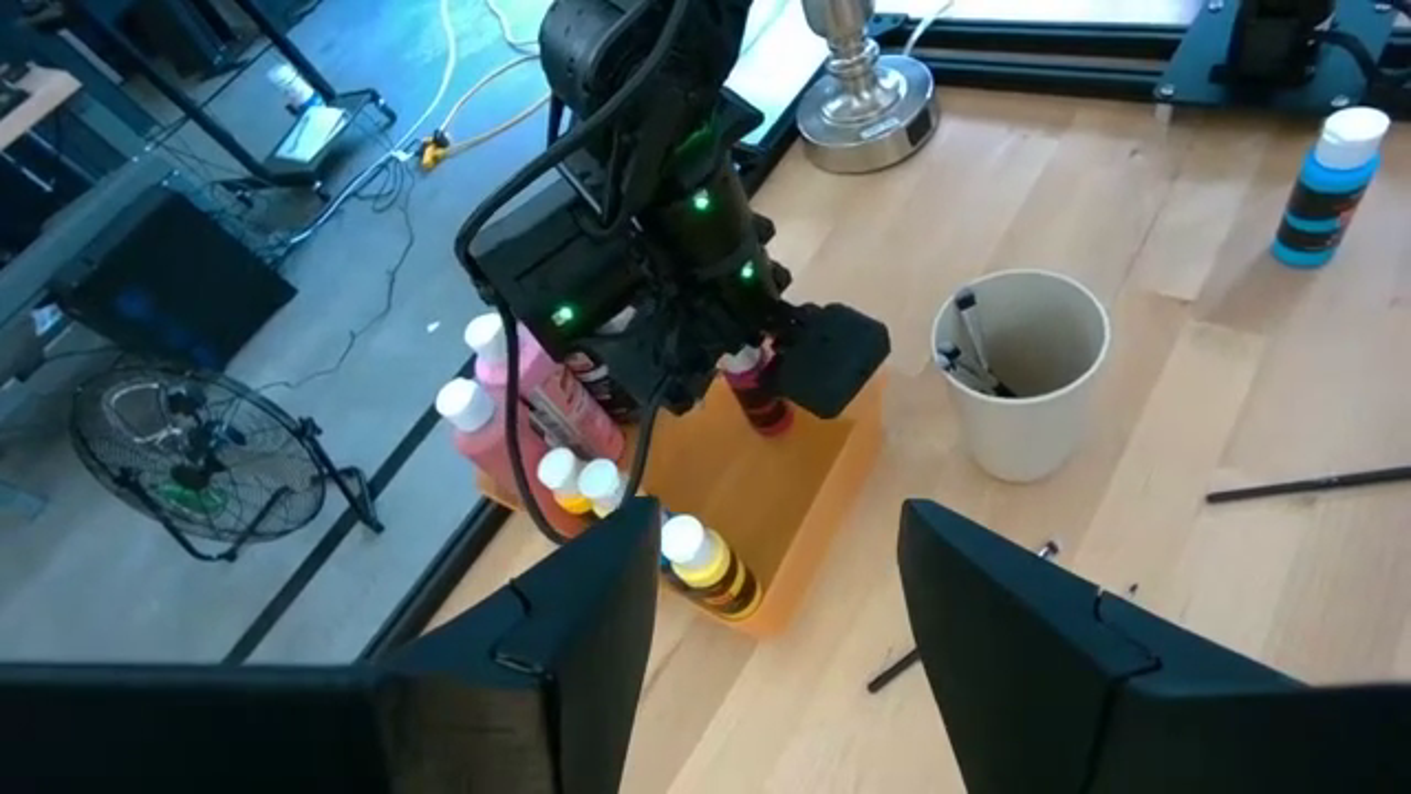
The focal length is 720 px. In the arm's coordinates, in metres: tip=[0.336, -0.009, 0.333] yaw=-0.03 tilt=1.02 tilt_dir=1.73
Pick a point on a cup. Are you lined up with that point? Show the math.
Cup: pixel (1037, 316)
Spot straight below the gripper: below the picture
Error right in the picture ≈ 0.106 m
Error up in the picture ≈ 0.229 m
Picture right, in the arm's axes = (cos(yaw), sin(yaw)) = (cos(-0.03), sin(-0.03)) = (1.000, -0.030)
Picture up, in the arm's axes = (-sin(yaw), cos(yaw)) = (0.030, 1.000)
Move = error right × picture right + error up × picture up = 0.106 × (1.000, -0.030) + 0.229 × (0.030, 1.000) = (0.113, 0.226) m
Target = tip + move = (0.336, -0.009) + (0.113, 0.226) = (0.449, 0.217) m
Distance to move = √(0.113² + 0.226²) = 0.253 m
Lined up (within 0.02 m)? 0.253 ≥ 0.02, so no
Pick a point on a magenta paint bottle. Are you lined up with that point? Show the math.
Magenta paint bottle: pixel (569, 417)
Spot straight below the gripper: below the picture
Error right in the picture ≈ -0.204 m
Error up in the picture ≈ 0.251 m
Picture right, in the arm's axes = (cos(yaw), sin(yaw)) = (cos(-0.03), sin(-0.03)) = (1.000, -0.030)
Picture up, in the arm's axes = (-sin(yaw), cos(yaw)) = (0.030, 1.000)
Move = error right × picture right + error up × picture up = -0.204 × (1.000, -0.030) + 0.251 × (0.030, 1.000) = (-0.196, 0.257) m
Target = tip + move = (0.336, -0.009) + (-0.196, 0.257) = (0.140, 0.248) m
Distance to move = √((-0.196)² + 0.257²) = 0.323 m
Lined up (within 0.02 m)? 0.323 ≥ 0.02, so no
